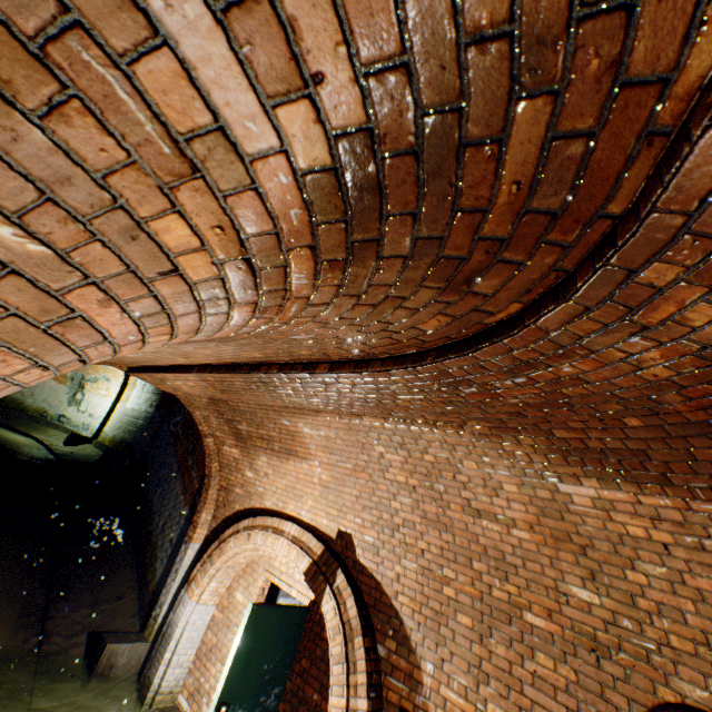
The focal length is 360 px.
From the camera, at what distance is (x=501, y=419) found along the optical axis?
2320 mm

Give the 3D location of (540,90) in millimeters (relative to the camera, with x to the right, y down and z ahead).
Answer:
(372, -536, 720)

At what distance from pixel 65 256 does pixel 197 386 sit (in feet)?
14.4

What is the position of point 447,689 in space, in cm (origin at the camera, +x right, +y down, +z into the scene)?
(88, 318, 340)

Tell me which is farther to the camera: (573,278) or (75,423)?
(75,423)

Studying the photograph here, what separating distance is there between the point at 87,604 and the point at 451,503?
7331 mm

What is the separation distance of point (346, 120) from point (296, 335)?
129 centimetres

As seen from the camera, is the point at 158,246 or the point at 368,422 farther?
the point at 368,422

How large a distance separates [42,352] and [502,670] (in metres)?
4.16

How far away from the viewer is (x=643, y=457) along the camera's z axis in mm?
2057

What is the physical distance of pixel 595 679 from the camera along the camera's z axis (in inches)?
106

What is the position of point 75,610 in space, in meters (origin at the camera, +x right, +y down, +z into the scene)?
(-5.03, 4.55, 6.38)

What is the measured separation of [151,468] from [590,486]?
10.4 meters

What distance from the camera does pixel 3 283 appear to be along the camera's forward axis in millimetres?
805

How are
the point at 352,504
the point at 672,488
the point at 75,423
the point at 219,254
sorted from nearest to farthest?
the point at 219,254, the point at 672,488, the point at 352,504, the point at 75,423

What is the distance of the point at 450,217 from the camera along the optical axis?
1009 mm

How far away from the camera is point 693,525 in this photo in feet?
6.82

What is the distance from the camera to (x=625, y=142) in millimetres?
796

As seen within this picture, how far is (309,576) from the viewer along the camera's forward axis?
4.58 m

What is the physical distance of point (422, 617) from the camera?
378cm

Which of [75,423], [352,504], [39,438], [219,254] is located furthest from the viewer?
[75,423]

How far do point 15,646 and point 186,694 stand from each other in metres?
2.76

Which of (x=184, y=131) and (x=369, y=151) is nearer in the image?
(x=184, y=131)
